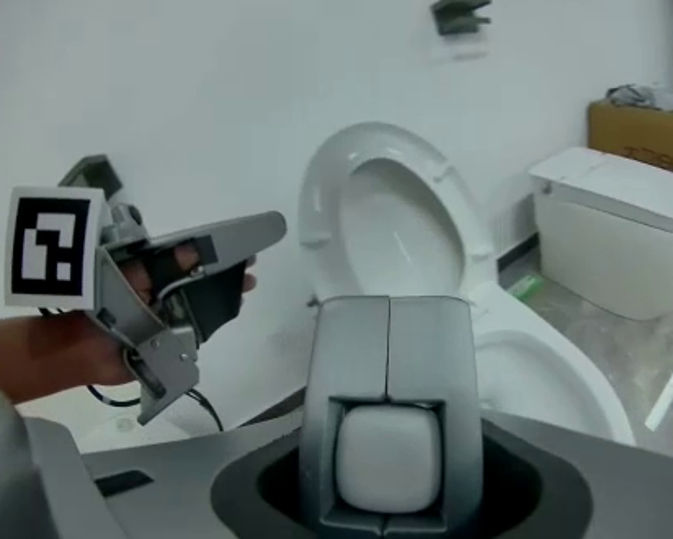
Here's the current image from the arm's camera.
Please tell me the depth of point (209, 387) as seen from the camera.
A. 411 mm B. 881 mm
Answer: B
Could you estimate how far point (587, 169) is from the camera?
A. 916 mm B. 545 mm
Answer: B
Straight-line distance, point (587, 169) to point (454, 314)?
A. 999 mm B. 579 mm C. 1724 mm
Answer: A
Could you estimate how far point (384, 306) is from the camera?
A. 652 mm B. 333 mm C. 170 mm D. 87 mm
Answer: D
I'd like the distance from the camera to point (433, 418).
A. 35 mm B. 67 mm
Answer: B
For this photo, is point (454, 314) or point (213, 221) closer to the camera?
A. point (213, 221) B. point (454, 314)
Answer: B
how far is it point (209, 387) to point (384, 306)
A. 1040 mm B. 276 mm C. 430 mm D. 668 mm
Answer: A
